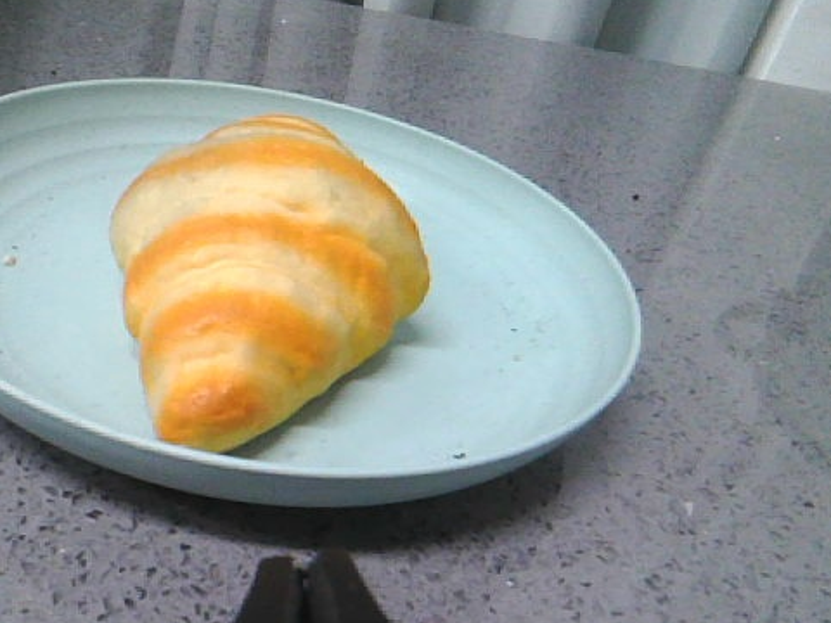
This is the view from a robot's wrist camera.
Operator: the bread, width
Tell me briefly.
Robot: About 7.5 cm, judging by the image.
